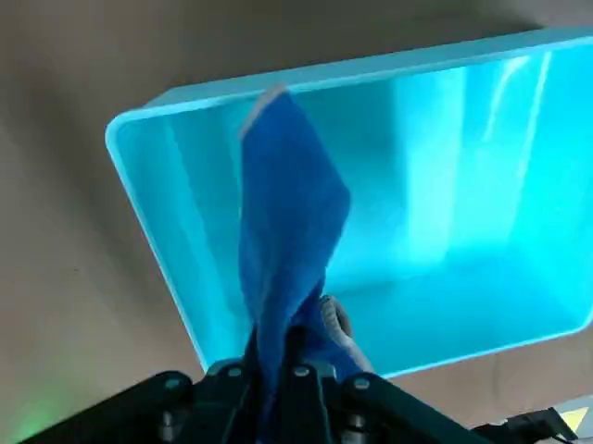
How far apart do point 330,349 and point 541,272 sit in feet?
0.887

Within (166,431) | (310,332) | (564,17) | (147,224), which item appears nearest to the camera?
(166,431)

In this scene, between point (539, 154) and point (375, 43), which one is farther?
point (539, 154)

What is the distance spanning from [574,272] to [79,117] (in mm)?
391

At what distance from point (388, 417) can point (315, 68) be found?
0.645ft

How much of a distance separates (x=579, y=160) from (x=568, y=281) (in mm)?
102

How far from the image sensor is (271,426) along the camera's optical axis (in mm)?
107

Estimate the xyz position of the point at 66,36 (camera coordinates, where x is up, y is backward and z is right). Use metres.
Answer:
(0.116, -0.216, -0.140)

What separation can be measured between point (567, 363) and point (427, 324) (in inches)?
14.47

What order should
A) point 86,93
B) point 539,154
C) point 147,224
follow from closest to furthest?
point 147,224
point 86,93
point 539,154

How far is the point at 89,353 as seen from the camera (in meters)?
0.355

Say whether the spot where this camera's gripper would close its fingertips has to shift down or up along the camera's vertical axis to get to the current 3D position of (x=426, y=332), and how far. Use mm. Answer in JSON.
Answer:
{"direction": "down", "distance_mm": 43}

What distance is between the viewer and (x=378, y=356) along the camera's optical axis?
1.001 ft

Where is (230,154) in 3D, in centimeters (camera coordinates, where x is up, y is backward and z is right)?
(5.3, -26.5, -5.0)

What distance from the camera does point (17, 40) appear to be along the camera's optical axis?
8.38 inches

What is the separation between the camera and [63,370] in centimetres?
36.1

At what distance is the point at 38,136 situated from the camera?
0.795 ft

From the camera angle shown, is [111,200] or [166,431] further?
[111,200]

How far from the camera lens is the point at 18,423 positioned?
0.390m

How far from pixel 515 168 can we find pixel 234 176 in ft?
0.804

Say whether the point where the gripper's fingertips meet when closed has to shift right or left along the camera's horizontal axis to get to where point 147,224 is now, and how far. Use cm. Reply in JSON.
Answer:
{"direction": "left", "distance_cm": 6.9}

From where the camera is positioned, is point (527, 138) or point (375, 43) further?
point (527, 138)

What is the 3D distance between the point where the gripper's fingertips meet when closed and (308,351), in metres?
0.027

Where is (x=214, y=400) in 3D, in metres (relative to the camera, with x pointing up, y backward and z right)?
(-0.044, -0.089, -0.021)

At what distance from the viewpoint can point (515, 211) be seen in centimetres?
34.1

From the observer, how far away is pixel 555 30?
0.239 metres

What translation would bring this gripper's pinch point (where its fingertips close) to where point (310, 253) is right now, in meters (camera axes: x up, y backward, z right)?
(0.041, 0.021, 0.013)
